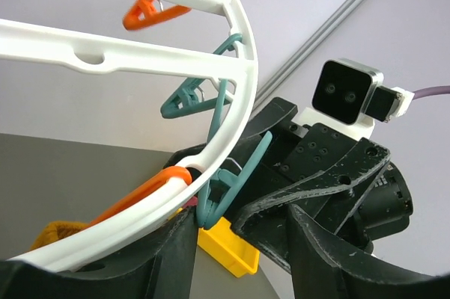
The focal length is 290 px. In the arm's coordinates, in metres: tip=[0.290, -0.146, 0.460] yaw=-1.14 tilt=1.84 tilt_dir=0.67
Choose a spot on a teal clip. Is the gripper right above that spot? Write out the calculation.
Teal clip: pixel (210, 211)
Where the gripper would land: (240, 211)
Offset right in the picture: about -0.013 m
Offset up in the picture: about -0.005 m
Picture right, in the arm's axes = (cos(yaw), sin(yaw)) = (cos(-1.14), sin(-1.14)) = (0.418, -0.909)
Picture up, in the arm's axes = (-sin(yaw), cos(yaw)) = (0.909, 0.418)
Move = offset right * picture right + offset up * picture up = -0.013 * (0.418, -0.909) + (-0.005) * (0.909, 0.418) = (-0.010, 0.010) m
Goal = tip + move = (0.290, -0.146) + (-0.010, 0.010) = (0.280, -0.136) m
Distance to move = sqrt((-0.010)^2 + 0.010^2) = 0.014 m
Lined up (within 0.02 m)? 0.014 < 0.02, so yes
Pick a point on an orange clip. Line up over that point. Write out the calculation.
Orange clip: pixel (157, 181)
Where the gripper would land: (240, 211)
Offset right in the picture: about -0.045 m
Offset up in the picture: about -0.024 m (measured in the arm's xy plane; from this camera angle, the point appears above the landing spot)
Picture right, in the arm's axes = (cos(yaw), sin(yaw)) = (cos(-1.14), sin(-1.14)) = (0.418, -0.909)
Picture up, in the arm's axes = (-sin(yaw), cos(yaw)) = (0.909, 0.418)
Move = offset right * picture right + offset up * picture up = -0.045 * (0.418, -0.909) + (-0.024) * (0.909, 0.418) = (-0.041, 0.031) m
Goal = tip + move = (0.290, -0.146) + (-0.041, 0.031) = (0.249, -0.115) m
Distance to move = sqrt((-0.041)^2 + 0.031^2) = 0.051 m
Lined up to begin with (within 0.02 m)? 0.051 >= 0.02, so no
